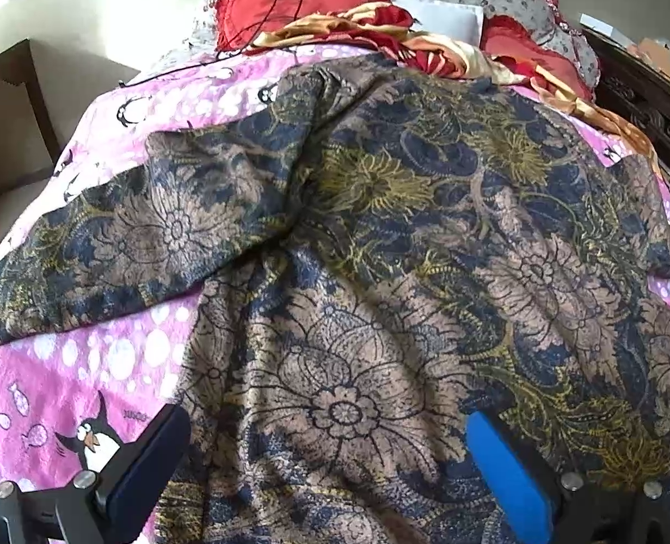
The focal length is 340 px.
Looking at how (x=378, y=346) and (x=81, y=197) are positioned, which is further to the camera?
(x=81, y=197)

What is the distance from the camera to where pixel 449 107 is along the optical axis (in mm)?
313

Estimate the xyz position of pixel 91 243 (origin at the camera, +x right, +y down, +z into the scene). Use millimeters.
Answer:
(-173, -26, 192)

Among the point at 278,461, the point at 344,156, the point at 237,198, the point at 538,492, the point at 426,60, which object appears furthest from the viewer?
the point at 426,60

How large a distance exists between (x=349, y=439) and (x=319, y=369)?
0.04 metres

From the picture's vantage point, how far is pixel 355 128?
0.929 feet

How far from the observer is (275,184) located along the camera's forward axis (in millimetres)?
222

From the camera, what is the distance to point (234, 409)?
15.5 centimetres

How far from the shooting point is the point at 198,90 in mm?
316

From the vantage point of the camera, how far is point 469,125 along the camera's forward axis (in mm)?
305

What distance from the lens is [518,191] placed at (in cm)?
27.2

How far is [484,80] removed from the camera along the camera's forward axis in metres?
0.35

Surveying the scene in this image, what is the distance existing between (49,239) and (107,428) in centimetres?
15.3

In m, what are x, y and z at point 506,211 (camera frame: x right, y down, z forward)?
(0.145, -0.055, 0.254)

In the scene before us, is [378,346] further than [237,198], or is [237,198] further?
[237,198]

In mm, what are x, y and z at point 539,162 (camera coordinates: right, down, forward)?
(215, -122, 294)

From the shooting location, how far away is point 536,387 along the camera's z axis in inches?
6.69

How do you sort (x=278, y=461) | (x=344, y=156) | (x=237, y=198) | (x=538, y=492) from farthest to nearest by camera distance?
(x=344, y=156), (x=237, y=198), (x=278, y=461), (x=538, y=492)

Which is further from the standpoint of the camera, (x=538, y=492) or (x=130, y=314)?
(x=130, y=314)

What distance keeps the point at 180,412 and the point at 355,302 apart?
0.12 meters

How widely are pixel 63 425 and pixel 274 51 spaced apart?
18.09 inches

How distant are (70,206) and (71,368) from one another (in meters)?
0.14

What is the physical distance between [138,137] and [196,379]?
10.47 inches
